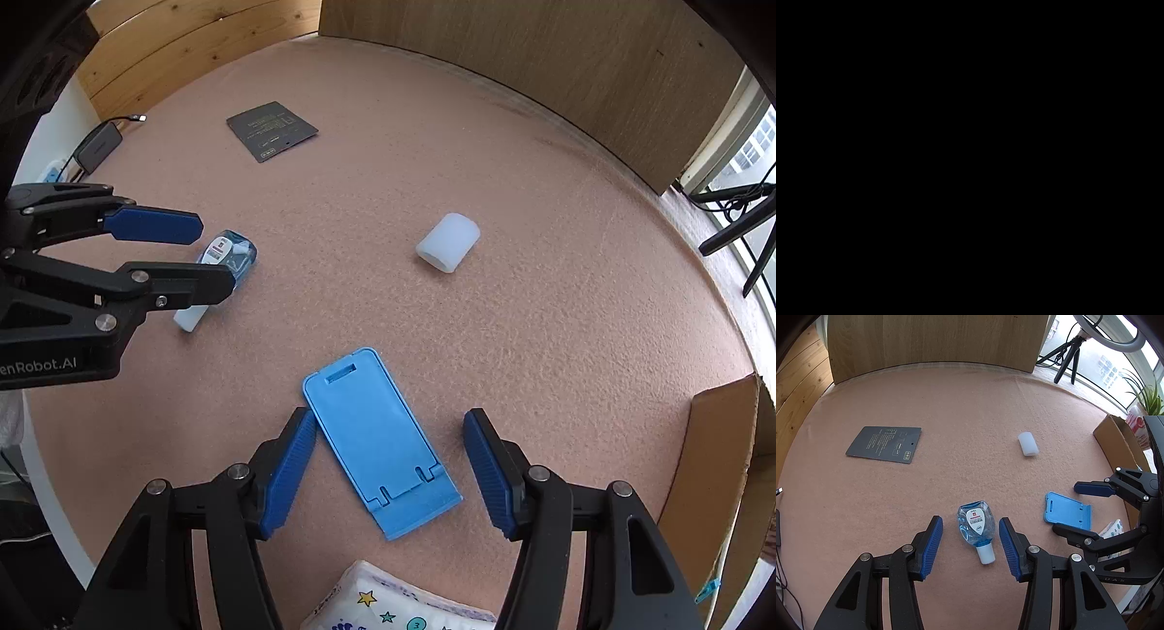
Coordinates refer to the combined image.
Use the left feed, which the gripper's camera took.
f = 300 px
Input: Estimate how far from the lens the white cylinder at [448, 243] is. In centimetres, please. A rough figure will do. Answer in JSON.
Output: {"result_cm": 14}
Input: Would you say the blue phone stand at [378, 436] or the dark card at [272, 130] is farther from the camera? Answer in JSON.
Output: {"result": "dark card"}
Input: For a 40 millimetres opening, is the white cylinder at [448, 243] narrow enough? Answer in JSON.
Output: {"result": true}
